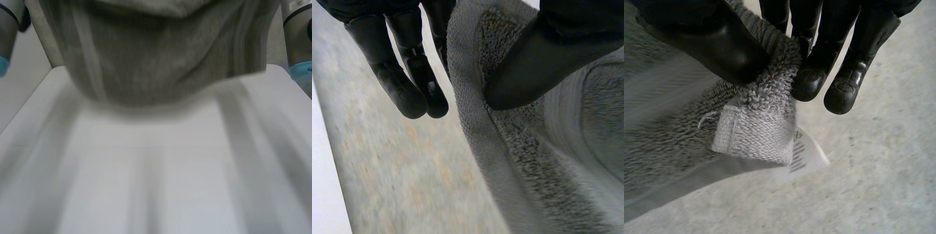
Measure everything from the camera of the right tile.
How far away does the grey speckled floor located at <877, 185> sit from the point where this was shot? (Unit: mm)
Approx. 659 millimeters.
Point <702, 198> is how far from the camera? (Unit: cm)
Approx. 48.7 centimeters.
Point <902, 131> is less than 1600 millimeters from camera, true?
Yes.
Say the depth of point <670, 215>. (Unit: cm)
Approx. 46.5 centimeters.
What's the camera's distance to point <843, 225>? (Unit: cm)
Approx. 61.3 centimeters.
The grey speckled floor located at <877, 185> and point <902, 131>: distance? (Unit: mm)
Approx. 221 millimeters.
